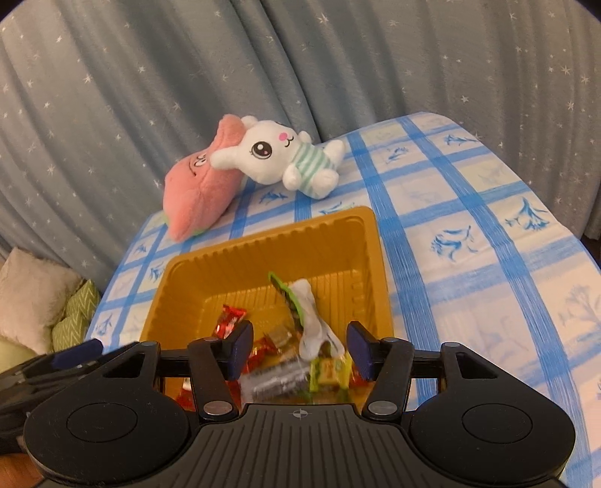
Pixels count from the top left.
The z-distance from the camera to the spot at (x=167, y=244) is 55 centimetres.
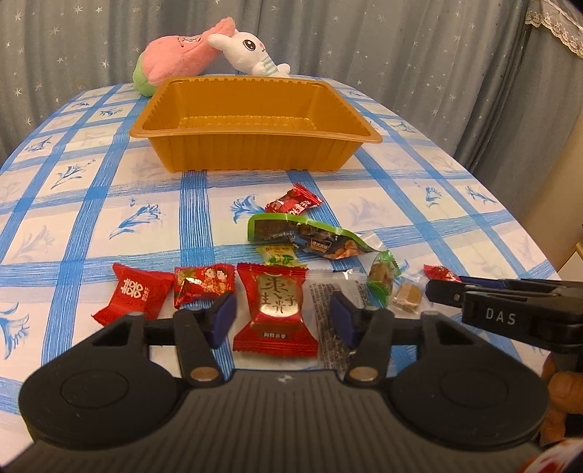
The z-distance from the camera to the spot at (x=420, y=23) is 73 centimetres.
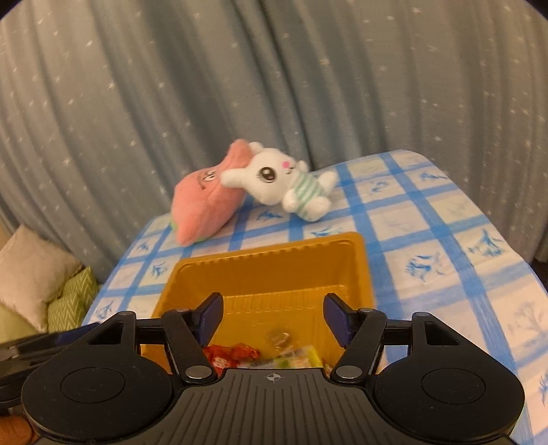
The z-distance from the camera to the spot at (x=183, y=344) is 7 centimetres.
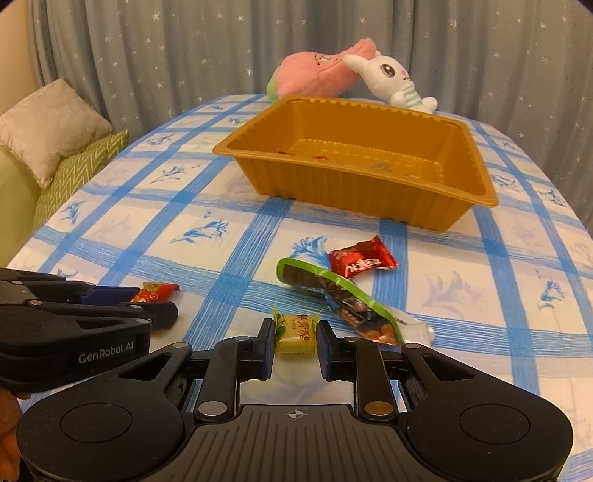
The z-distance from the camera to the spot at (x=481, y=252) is 24 centimetres.
